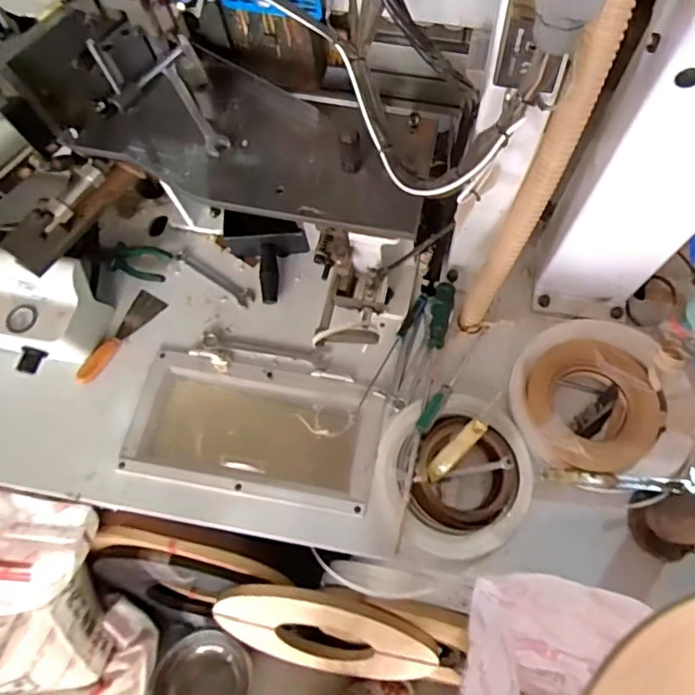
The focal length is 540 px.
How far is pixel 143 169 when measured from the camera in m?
0.683

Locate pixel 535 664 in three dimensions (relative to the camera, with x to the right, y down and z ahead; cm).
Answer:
(30.9, 50.5, 91.1)

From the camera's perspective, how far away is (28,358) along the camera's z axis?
0.886 m

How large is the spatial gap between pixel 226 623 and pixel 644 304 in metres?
0.979

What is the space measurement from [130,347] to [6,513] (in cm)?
33.5

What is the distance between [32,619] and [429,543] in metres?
0.729

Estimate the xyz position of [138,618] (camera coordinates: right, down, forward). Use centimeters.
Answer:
(-42.0, 54.7, 123.1)

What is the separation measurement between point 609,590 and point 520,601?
0.123 m

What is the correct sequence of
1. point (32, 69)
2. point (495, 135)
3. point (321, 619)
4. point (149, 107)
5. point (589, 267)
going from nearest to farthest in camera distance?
point (495, 135) < point (32, 69) < point (149, 107) < point (589, 267) < point (321, 619)

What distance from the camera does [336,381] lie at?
877mm

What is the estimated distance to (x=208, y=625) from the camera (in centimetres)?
129.5

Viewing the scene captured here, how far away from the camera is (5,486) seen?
94.3cm

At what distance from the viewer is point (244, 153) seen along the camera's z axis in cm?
64.5

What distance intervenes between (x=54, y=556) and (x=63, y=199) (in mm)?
587

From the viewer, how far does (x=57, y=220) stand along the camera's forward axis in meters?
0.663

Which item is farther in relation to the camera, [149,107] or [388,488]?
[388,488]

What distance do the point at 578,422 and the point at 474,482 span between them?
0.618ft

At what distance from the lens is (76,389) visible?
35.42 inches

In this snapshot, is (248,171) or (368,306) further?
(368,306)

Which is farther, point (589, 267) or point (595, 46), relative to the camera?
point (589, 267)

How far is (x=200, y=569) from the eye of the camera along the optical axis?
1.051m

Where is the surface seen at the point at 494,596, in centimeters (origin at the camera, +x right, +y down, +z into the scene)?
(20.2, 33.2, 75.8)

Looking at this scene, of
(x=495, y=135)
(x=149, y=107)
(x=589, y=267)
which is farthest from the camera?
(x=589, y=267)
